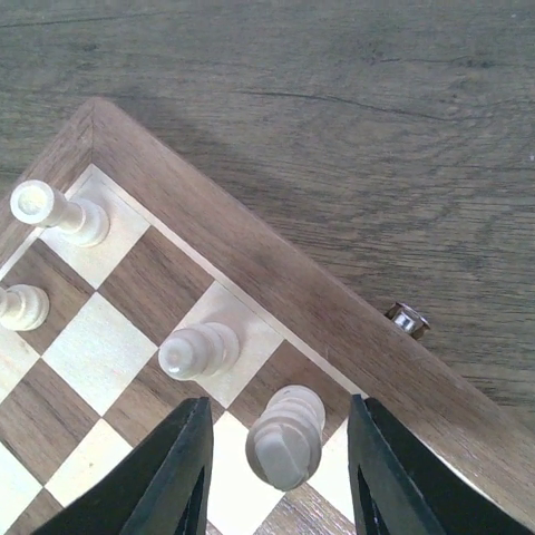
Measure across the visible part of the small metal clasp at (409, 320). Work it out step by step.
Physical span ~ 1.4 cm
Opposite edges: (391, 306), (424, 332)
Span in pixels = sqrt((424 - 391)**2 + (332 - 306)**2) = 42 px
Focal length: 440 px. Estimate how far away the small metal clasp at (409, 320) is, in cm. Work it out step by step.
Distance = focal length * physical span / span in pixels = 440 * 1.4 / 42 = 14.7 cm
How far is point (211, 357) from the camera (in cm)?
11.3
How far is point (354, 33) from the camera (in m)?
0.182
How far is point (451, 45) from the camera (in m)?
0.176
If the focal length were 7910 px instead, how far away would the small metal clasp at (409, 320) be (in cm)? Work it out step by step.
Distance = focal length * physical span / span in pixels = 7910 * 1.4 / 42 = 263.7 cm
